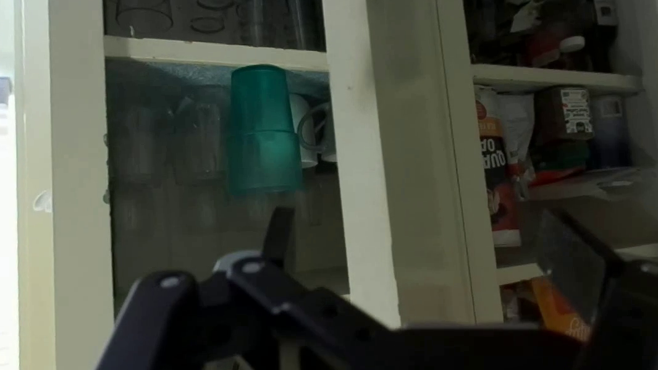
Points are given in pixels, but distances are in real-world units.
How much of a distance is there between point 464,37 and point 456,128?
0.429 ft

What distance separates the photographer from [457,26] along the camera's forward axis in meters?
0.602

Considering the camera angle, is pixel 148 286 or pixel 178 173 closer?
pixel 148 286

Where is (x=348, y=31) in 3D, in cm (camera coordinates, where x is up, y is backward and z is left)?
(7.1, -20.9, -0.9)

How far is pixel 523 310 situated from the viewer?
0.727 metres

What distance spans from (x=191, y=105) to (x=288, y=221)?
1.535 ft

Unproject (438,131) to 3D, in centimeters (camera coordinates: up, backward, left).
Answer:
(6.7, -56.2, -13.6)

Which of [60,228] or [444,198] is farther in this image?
[444,198]

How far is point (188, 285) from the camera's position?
0.350ft

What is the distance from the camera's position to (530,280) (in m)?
0.709

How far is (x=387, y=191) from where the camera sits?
0.200 meters

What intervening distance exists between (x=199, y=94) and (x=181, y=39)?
0.726ft

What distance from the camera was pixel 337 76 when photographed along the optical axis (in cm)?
21.0

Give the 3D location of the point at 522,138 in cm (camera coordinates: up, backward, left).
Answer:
(7.6, -73.1, -31.2)

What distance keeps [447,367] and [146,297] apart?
6.6 cm

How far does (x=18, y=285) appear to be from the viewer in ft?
2.056

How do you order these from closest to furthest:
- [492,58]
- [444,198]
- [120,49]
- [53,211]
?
[53,211] → [120,49] → [444,198] → [492,58]

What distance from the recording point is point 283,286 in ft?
0.347

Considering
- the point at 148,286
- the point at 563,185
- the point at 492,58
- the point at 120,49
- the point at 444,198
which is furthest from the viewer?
the point at 492,58

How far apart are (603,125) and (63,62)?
828 mm

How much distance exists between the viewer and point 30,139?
0.651 metres

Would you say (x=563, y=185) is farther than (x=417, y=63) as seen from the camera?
Yes

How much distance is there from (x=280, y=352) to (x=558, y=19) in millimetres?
950
